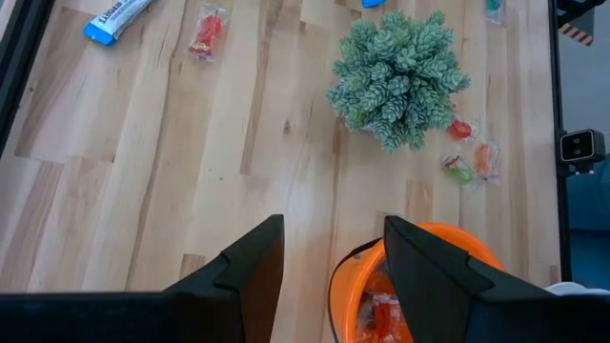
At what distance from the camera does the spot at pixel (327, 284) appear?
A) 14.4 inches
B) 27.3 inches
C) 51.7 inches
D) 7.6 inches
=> A) 14.4 inches
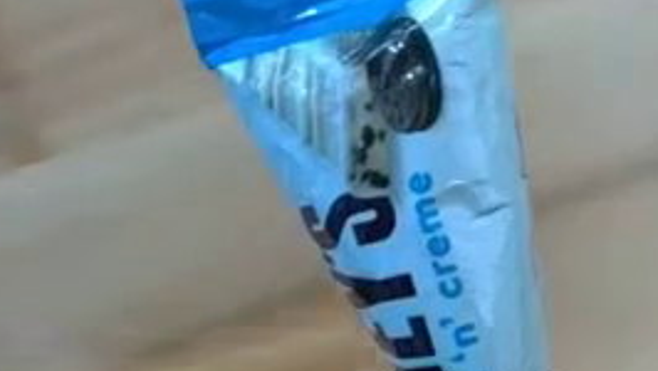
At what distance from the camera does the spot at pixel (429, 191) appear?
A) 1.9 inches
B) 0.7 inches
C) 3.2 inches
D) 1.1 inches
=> C) 3.2 inches
